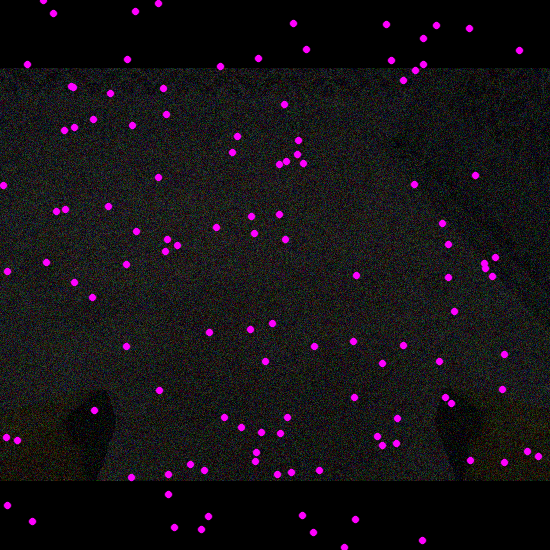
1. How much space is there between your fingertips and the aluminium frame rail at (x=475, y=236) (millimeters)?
317
